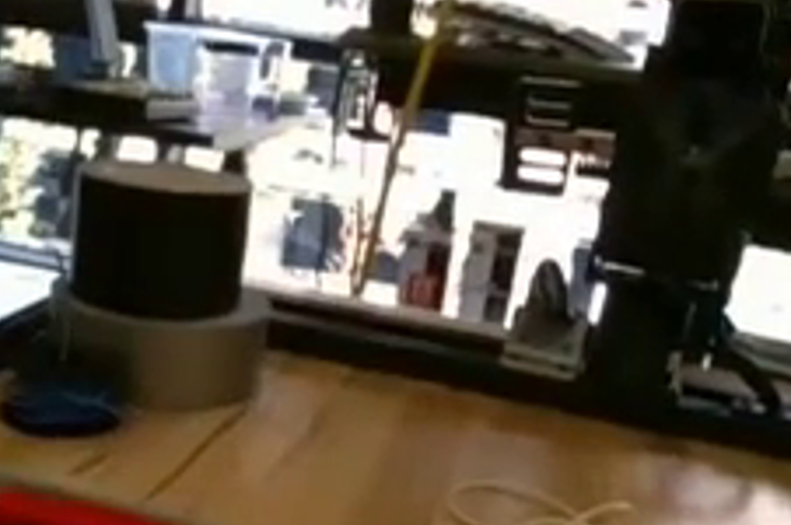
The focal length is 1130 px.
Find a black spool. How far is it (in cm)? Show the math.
Location: (159, 260)
Endpoints: (76, 235), (244, 249)
Span in the image = √((244 − 76)² + (249 − 235)²) = 169 px
True span ≈ 9.8 cm
Distance = focal length × true span ÷ span in the image = 1130 × 9.8 ÷ 169 = 65.5 cm
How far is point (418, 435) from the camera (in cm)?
68.0
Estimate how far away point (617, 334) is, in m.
0.731
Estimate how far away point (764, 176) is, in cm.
56.4
